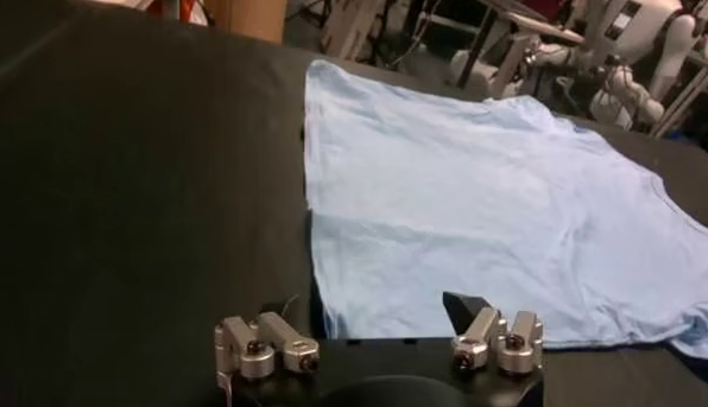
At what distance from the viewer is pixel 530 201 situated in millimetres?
455

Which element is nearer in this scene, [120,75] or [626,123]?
[120,75]

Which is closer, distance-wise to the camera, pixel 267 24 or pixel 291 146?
pixel 291 146

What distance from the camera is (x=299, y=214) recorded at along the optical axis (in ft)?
1.116

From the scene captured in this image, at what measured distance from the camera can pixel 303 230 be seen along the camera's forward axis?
32.7 centimetres

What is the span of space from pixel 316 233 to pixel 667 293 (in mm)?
369

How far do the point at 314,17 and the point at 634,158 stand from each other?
338.0 cm

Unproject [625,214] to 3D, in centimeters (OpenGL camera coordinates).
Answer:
(35.3, -1.4, -49.9)

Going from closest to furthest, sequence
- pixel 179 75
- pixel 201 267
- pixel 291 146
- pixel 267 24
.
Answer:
pixel 201 267
pixel 291 146
pixel 179 75
pixel 267 24

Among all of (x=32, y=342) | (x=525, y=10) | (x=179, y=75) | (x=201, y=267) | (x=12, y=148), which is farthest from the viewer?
(x=525, y=10)

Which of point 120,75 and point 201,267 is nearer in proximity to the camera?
point 201,267

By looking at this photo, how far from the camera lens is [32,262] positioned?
9.56 inches

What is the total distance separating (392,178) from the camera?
1.363 feet

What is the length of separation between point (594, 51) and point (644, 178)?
1.606 m

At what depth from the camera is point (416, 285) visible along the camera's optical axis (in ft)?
1.025

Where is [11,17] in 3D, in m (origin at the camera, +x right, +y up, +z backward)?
(-0.396, 0.215, -0.456)

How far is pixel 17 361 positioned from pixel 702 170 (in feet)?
3.271

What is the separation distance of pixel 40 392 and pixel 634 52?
2.230m

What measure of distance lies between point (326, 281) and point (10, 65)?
38.5cm

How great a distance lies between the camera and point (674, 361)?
32.8 centimetres

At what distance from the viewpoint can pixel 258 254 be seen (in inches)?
11.62

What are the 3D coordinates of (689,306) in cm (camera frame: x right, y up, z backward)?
(33.7, -10.4, -38.2)

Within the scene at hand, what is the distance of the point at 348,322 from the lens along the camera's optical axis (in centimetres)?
26.9
